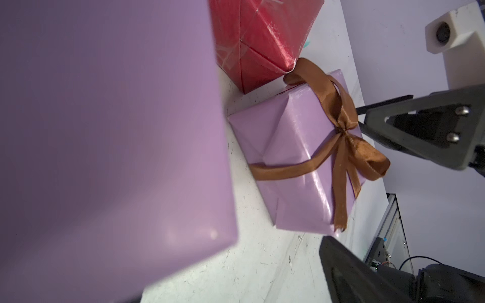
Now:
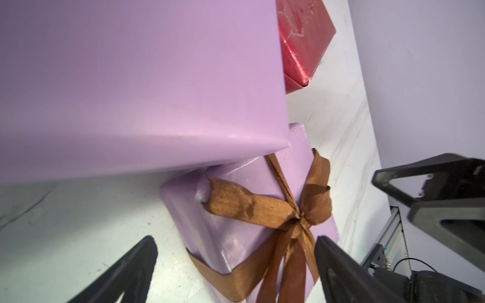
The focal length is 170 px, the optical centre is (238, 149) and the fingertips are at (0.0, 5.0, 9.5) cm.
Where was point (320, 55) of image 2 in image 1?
[307, 29]
